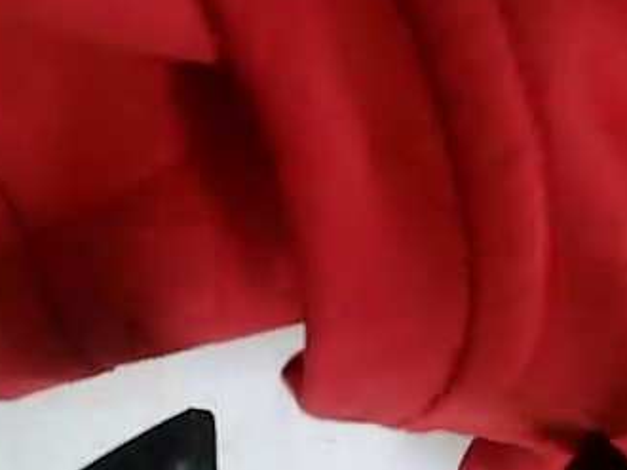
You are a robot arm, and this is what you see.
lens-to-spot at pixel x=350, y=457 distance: 6 inches
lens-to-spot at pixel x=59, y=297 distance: 5 inches
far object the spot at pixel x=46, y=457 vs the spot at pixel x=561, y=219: The spot at pixel x=46, y=457
